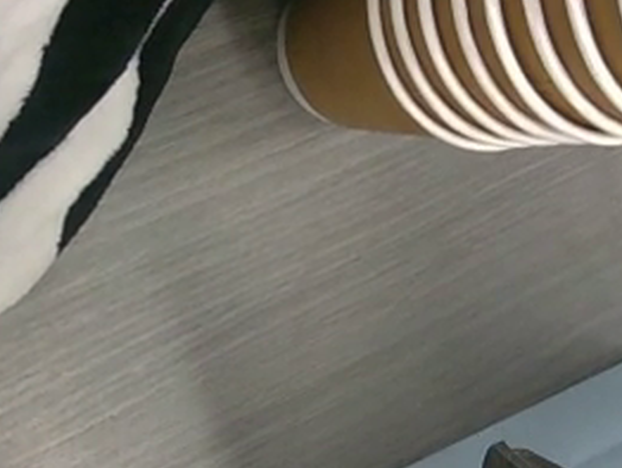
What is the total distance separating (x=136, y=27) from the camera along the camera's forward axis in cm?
25.7

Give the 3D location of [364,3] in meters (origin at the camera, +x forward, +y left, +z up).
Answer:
(0.290, -0.015, 0.068)

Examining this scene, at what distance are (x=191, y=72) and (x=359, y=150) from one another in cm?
7.9

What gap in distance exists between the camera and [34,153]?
27.9cm

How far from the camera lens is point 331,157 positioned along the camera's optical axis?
0.386m

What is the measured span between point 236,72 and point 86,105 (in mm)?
102

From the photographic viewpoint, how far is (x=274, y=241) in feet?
1.233

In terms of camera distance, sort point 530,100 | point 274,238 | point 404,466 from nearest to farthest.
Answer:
point 530,100, point 274,238, point 404,466

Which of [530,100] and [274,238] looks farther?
[274,238]

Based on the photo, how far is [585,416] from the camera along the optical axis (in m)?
0.417

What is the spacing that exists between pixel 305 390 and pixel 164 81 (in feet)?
0.456

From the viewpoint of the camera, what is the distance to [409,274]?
16.01 inches

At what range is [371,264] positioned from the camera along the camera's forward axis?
0.398m

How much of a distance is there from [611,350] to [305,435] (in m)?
0.170

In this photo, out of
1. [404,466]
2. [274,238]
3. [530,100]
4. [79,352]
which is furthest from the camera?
[404,466]

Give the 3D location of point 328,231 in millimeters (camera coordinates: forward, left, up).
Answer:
(387, -7, 0)

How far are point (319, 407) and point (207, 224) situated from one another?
0.092 meters

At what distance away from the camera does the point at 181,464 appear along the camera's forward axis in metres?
0.360

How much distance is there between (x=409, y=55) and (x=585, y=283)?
215 mm

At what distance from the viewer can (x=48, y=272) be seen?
13.12 inches

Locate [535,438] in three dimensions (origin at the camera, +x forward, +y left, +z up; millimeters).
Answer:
(406, -97, -89)

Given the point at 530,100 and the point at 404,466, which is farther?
the point at 404,466
